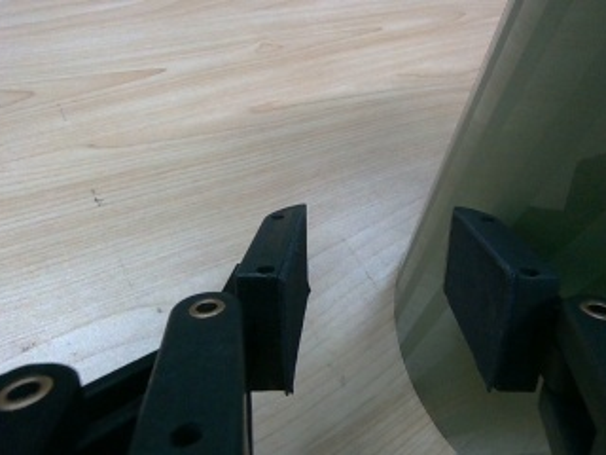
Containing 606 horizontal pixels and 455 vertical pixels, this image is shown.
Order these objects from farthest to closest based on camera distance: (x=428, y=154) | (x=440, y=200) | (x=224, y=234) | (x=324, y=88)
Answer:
1. (x=324, y=88)
2. (x=428, y=154)
3. (x=224, y=234)
4. (x=440, y=200)

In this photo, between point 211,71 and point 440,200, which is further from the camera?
point 211,71

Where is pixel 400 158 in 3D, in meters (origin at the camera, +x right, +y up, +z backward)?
(0.060, 0.042, -0.246)

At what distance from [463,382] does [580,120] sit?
0.098 metres

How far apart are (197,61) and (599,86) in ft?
0.834

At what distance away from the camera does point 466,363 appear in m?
0.131

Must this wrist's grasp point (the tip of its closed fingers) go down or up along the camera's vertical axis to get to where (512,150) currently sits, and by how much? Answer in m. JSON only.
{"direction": "up", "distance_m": 0.023}

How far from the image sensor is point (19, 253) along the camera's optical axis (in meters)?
0.186

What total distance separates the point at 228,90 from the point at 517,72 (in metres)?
0.209

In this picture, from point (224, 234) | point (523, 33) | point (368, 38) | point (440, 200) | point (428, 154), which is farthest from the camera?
point (368, 38)

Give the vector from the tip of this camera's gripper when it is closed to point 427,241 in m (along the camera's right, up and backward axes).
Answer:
(0.025, 0.001, -0.037)

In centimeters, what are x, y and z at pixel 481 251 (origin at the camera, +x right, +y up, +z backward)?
(3.7, -0.5, -8.3)

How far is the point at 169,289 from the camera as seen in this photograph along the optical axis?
183 mm

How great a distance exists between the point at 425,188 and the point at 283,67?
13.1 cm

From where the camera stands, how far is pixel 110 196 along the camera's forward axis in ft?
0.681

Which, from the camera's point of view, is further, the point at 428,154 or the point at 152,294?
the point at 428,154

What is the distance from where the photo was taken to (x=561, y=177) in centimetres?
7.8

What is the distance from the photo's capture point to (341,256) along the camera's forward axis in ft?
0.663

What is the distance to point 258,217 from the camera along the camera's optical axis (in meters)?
0.210

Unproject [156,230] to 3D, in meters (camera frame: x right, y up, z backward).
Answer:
(-0.068, -0.001, -0.199)

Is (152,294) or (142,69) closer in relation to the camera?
(152,294)

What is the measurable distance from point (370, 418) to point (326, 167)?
0.434 feet

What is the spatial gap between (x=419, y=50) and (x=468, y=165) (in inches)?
9.92

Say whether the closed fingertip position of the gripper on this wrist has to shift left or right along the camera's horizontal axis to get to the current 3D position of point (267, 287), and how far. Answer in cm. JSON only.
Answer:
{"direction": "left", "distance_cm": 2.7}

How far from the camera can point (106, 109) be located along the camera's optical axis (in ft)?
0.789

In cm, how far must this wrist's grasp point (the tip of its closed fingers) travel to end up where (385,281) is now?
9.0

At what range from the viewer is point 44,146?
0.721 ft
